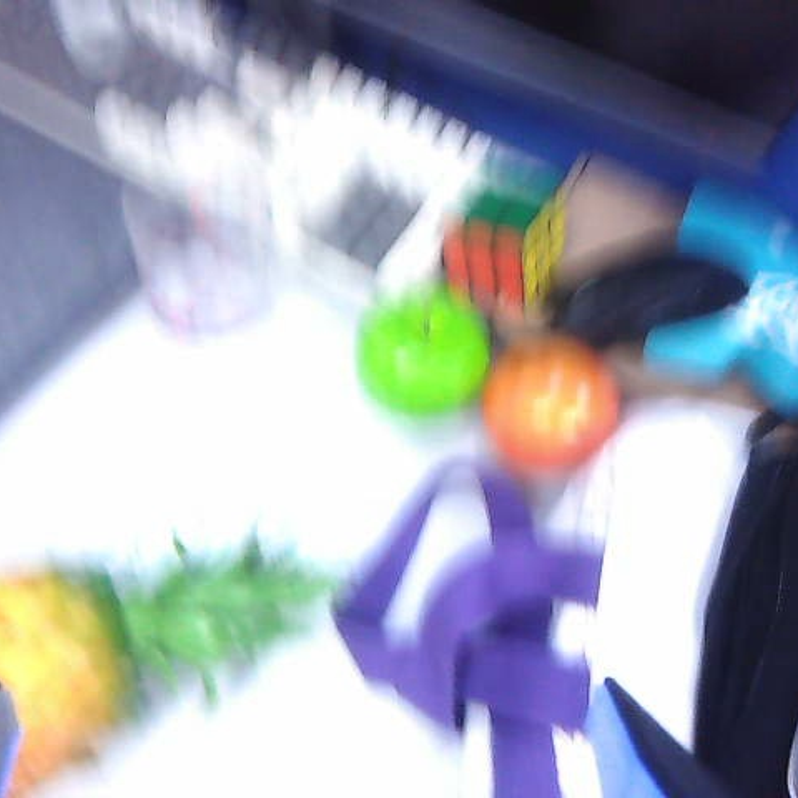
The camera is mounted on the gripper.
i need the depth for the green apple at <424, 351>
0.415 meters
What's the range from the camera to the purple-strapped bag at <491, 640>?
0.350 meters
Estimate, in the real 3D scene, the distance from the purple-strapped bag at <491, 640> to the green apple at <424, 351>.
0.154 meters
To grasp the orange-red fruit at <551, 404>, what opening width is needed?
0.078 meters
